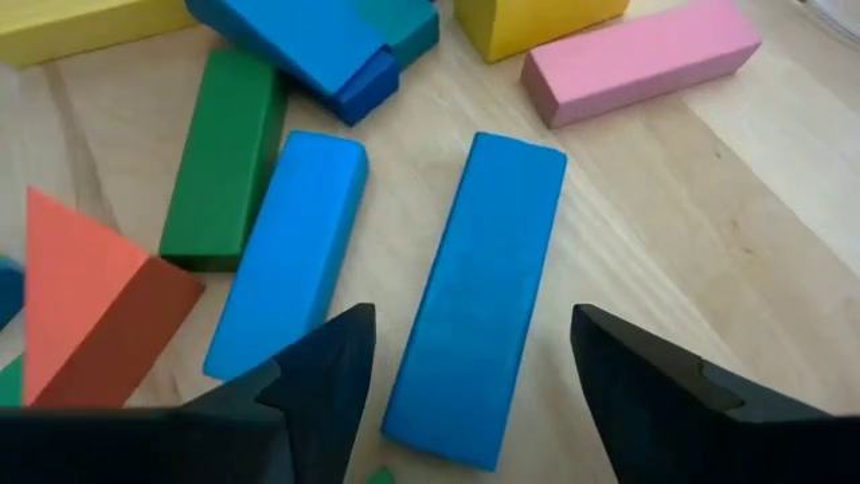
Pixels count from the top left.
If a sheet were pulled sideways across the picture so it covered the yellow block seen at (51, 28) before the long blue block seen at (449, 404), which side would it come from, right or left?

Left

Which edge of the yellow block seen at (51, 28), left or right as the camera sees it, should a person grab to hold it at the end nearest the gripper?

Right

